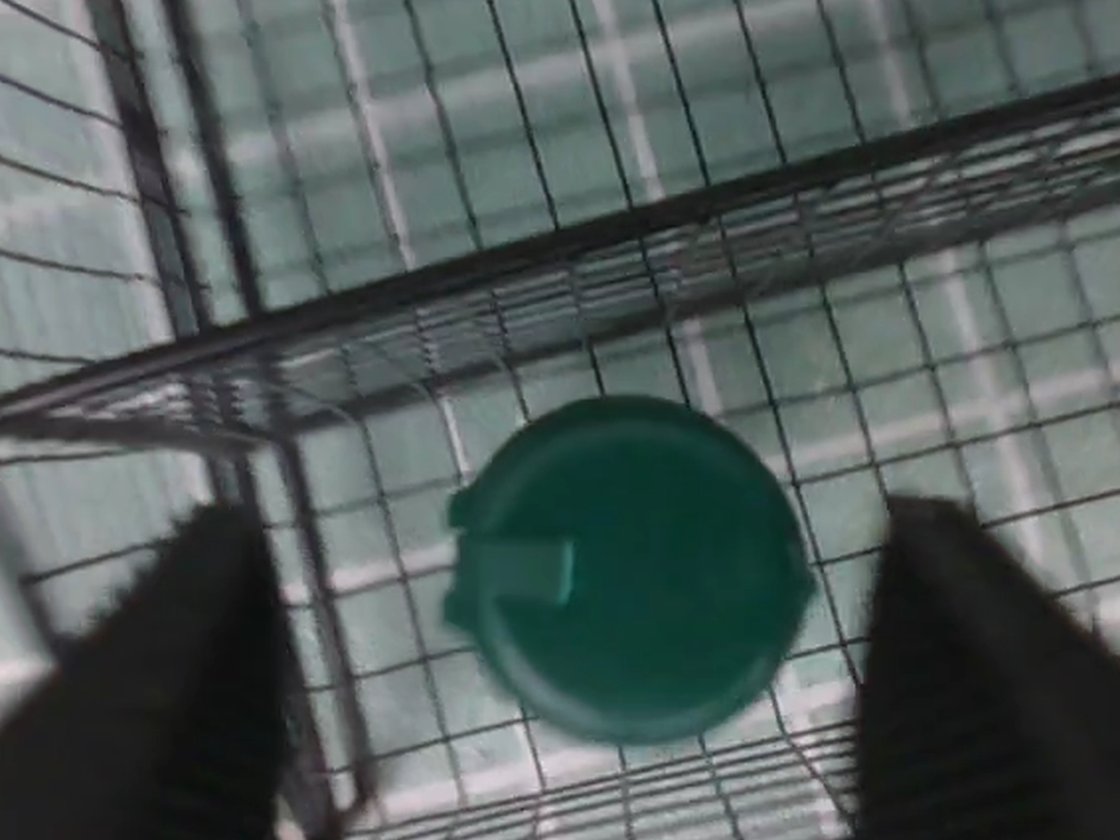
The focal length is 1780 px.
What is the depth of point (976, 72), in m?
0.329
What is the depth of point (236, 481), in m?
0.327
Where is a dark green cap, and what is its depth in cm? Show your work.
Position in the image: (627, 570)
Opposite edges: (514, 435), (743, 710)
Apparent size = √((743 - 514)² + (710 - 435)²) = 358 px
Real size ≈ 3.8 cm
Depth = focal length · real size / apparent size = 1780 · 3.8 / 358 = 18.9 cm
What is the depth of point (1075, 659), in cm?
9.2
